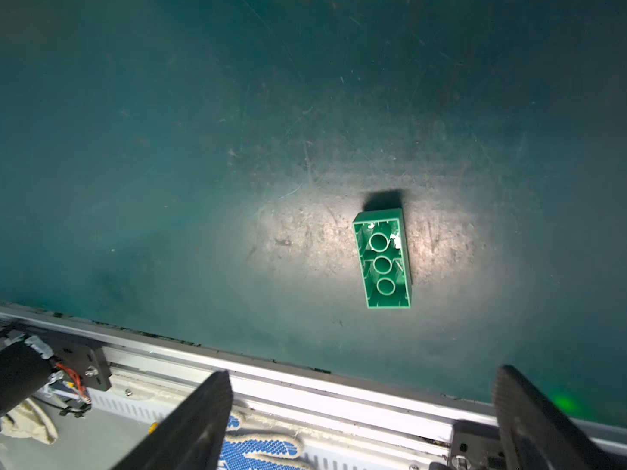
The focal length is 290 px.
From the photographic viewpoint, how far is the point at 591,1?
0.122 m

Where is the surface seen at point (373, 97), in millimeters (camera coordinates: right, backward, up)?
(39, -177, 82)

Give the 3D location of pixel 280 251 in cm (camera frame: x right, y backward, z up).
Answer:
(-2.5, -24.8, -1.2)

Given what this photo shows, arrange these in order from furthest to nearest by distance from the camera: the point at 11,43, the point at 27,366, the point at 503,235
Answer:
the point at 27,366 → the point at 11,43 → the point at 503,235

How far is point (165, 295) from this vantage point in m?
0.320

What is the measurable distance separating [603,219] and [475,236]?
7.3 centimetres

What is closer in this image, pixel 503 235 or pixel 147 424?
pixel 503 235

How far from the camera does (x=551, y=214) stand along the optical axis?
16.3 cm

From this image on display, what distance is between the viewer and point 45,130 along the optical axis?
29.1 cm

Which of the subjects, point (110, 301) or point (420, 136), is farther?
point (110, 301)

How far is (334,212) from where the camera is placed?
21.7cm

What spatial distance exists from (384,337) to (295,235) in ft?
0.360

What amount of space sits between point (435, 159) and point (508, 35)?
7.2 cm

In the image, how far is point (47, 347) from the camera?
0.409 metres

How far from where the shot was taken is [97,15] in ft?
0.748

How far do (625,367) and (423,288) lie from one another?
14.7 centimetres

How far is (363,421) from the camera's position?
28.6 centimetres

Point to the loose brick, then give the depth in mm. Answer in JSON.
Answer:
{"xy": [383, 264], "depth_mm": 196}
